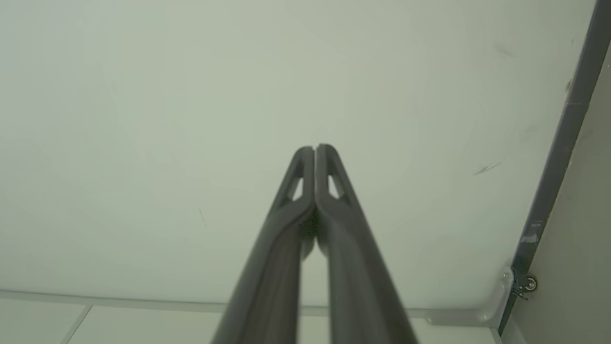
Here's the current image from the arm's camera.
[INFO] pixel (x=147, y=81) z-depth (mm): 726
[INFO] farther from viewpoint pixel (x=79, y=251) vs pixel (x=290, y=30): pixel (x=79, y=251)
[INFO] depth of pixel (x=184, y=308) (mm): 1037
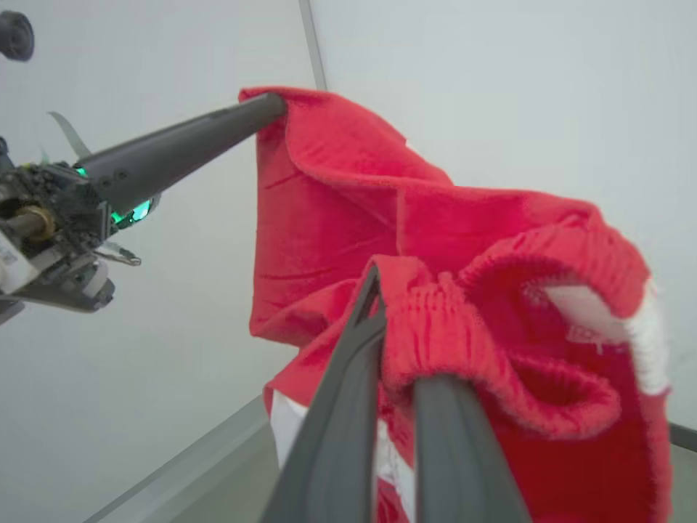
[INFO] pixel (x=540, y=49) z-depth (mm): 514
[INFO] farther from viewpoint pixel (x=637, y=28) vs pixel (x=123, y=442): pixel (x=123, y=442)
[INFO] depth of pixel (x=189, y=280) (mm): 698
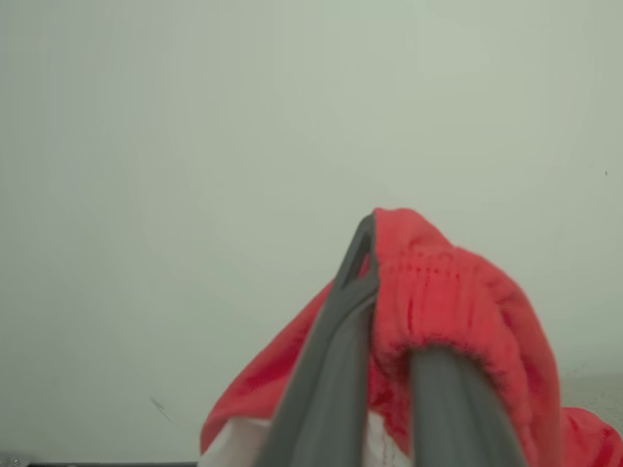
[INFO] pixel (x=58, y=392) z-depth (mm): 973
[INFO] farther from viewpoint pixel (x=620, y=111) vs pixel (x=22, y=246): pixel (x=22, y=246)
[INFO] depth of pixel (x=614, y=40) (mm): 648
